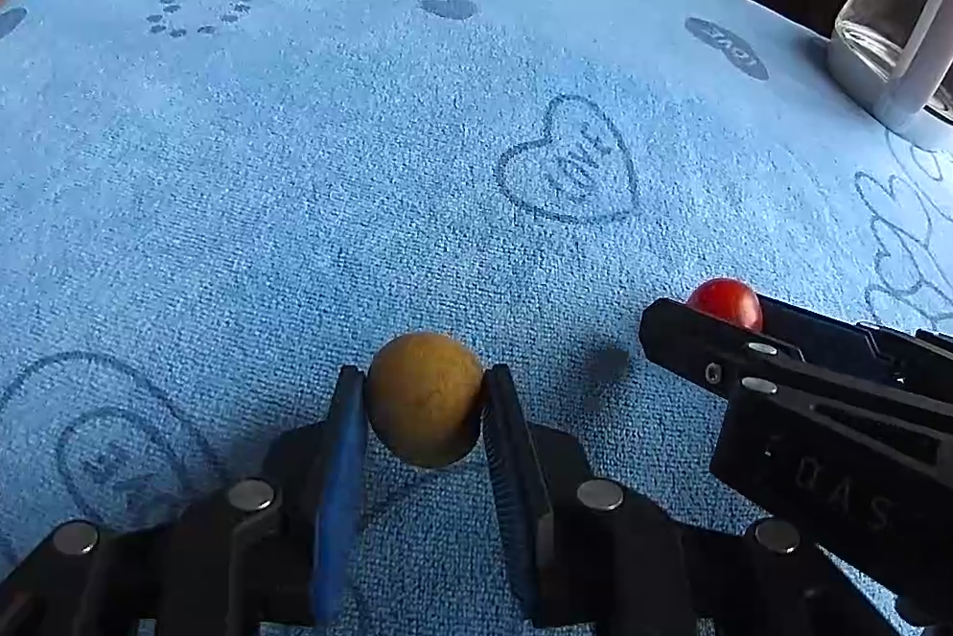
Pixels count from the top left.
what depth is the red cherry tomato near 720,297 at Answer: It's roughly 6.5 in from the lens.
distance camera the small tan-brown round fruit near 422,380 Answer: I'd say 4.4 in.
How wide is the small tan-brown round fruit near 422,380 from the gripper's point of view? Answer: Best guess: 0.9 in.
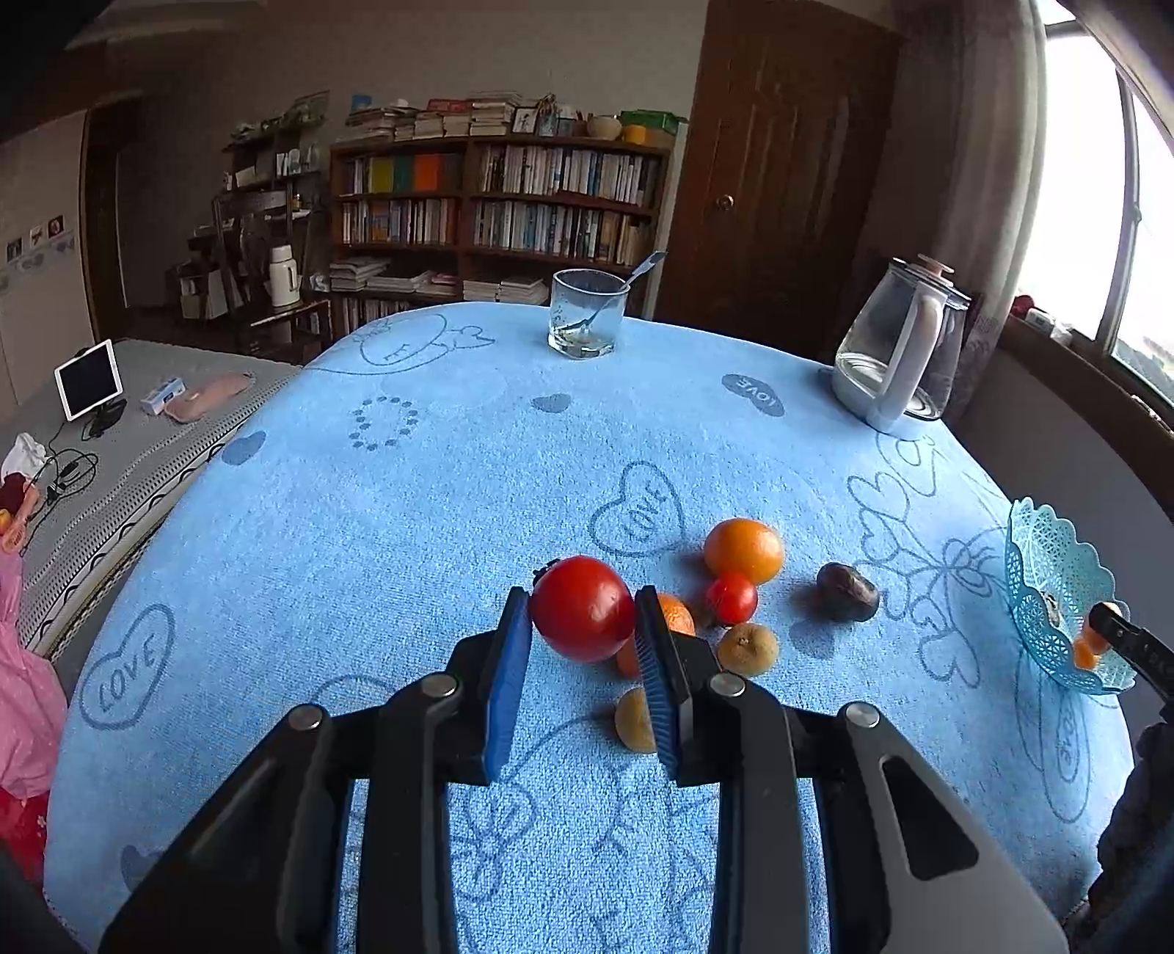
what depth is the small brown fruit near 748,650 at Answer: It's roughly 7.3 in from the lens.
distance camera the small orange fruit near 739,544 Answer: I'd say 8.8 in.
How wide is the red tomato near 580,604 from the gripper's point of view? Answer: Best guess: 1.0 in.
